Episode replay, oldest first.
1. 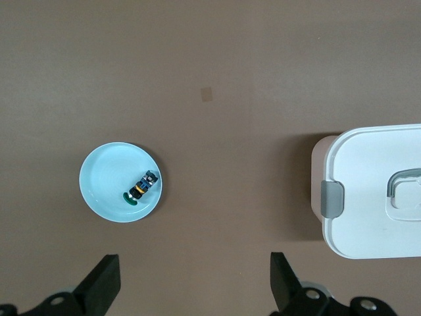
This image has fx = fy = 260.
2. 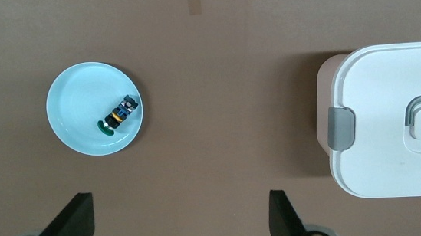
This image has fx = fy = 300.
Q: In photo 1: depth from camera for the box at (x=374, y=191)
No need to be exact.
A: Roughly 439 millimetres.
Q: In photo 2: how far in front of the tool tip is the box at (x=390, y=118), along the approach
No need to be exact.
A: Roughly 275 millimetres.
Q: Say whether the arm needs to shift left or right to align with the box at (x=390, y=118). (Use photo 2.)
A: Right.
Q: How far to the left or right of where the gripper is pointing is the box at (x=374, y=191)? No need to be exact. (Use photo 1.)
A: Right by 291 millimetres.
